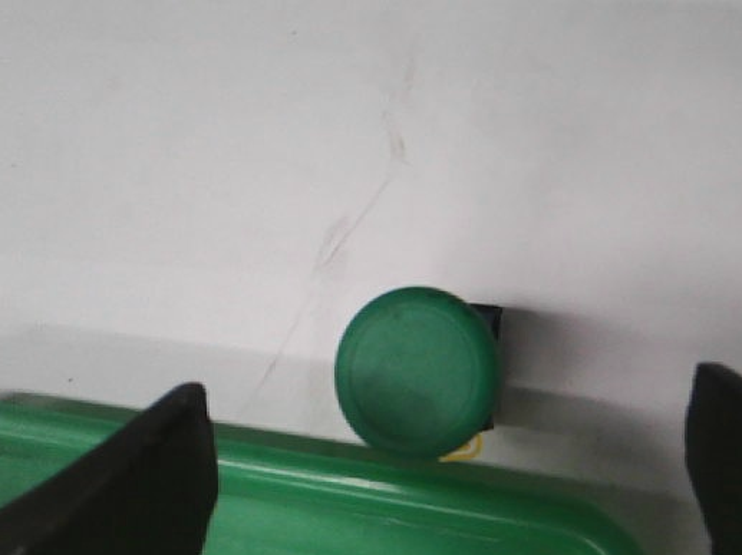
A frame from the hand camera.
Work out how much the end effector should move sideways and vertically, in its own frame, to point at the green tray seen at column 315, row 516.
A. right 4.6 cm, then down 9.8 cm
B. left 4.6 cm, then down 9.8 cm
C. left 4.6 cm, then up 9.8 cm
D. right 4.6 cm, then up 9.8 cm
B
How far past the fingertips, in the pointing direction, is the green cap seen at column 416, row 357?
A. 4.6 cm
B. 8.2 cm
A
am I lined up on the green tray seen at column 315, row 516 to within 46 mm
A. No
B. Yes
A
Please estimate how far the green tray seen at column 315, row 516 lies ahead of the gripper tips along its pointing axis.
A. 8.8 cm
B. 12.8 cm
A
